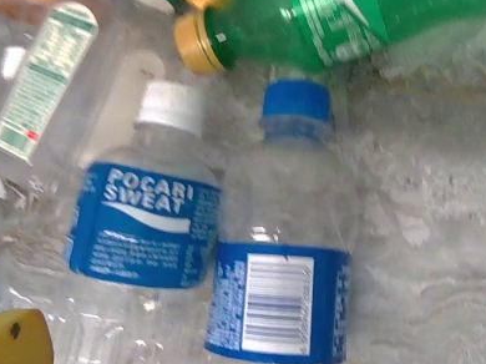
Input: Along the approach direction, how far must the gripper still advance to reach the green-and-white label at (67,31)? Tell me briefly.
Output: Approx. 16.1cm.
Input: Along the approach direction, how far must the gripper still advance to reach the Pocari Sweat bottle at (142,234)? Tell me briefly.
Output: Approx. 9.2cm.
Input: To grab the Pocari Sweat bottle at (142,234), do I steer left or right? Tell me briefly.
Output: It's left for the Pocari Sweat bottle at (142,234).
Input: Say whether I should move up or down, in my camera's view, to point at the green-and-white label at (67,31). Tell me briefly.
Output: Up, as the camera sees it.
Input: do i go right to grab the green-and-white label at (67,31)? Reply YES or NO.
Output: NO
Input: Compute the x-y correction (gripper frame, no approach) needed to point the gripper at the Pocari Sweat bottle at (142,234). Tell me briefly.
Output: It's 5.8cm to the left and 4.4cm down.
